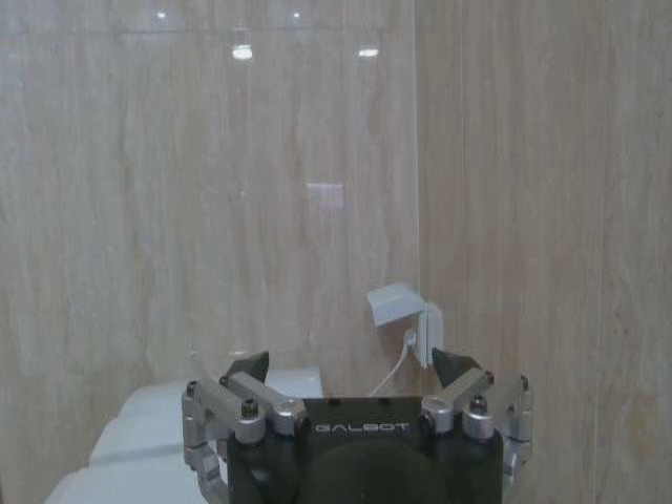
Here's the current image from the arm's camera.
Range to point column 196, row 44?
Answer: The range from the camera to point column 196, row 44 is 0.725 meters.
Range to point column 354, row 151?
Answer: The range from the camera to point column 354, row 151 is 0.762 meters.
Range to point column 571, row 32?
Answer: The range from the camera to point column 571, row 32 is 0.345 meters.
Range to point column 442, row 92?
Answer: The range from the camera to point column 442, row 92 is 0.630 meters.
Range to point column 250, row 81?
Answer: The range from the camera to point column 250, row 81 is 0.736 meters.
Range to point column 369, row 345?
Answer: The range from the camera to point column 369, row 345 is 0.763 meters.
